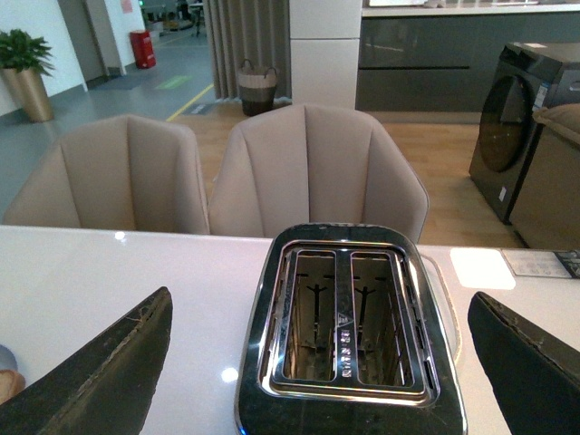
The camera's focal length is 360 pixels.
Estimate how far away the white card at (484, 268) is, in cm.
64.0
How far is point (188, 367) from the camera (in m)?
0.477
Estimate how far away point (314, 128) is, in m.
0.848
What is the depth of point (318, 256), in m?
0.366
